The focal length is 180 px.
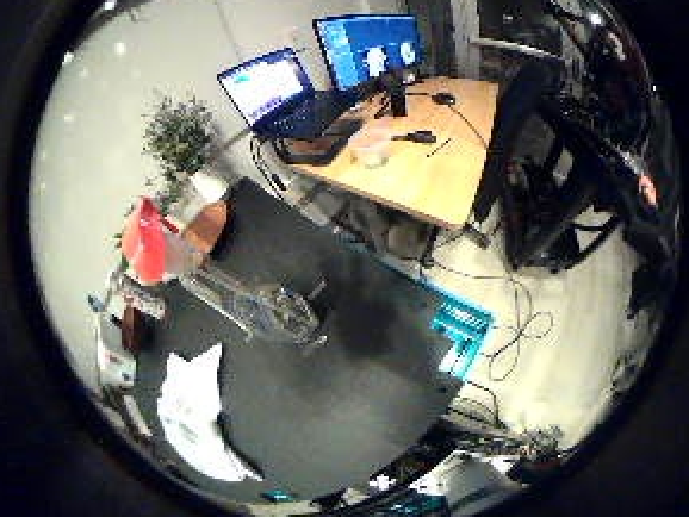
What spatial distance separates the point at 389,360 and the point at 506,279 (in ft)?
3.555

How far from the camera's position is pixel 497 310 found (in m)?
0.818

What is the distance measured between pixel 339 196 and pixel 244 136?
0.775 metres

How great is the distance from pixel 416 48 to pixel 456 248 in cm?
149.1

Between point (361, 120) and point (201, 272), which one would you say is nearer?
point (201, 272)

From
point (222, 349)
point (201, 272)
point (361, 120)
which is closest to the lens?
point (201, 272)

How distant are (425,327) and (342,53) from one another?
3.324ft

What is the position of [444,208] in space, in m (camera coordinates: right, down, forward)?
(0.208, -0.095, 0.327)

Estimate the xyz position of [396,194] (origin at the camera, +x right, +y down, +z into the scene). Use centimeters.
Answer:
(12.1, -14.4, 38.1)

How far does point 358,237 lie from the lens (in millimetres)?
1202

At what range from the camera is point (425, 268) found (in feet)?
3.433

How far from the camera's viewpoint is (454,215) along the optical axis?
1.030ft

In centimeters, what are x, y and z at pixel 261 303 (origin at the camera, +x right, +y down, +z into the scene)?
(-8.5, 5.0, 17.9)

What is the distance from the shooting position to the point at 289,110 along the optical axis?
0.488 meters

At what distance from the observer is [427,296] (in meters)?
0.267

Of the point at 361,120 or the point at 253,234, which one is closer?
the point at 253,234

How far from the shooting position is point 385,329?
267mm

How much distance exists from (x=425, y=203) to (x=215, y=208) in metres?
0.644

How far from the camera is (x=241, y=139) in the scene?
0.576 m

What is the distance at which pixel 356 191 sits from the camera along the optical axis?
1.458 ft

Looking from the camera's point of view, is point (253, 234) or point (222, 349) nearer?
point (222, 349)

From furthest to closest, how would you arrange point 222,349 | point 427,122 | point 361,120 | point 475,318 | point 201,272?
point 361,120 → point 427,122 → point 222,349 → point 475,318 → point 201,272

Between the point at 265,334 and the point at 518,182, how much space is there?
1.476 meters
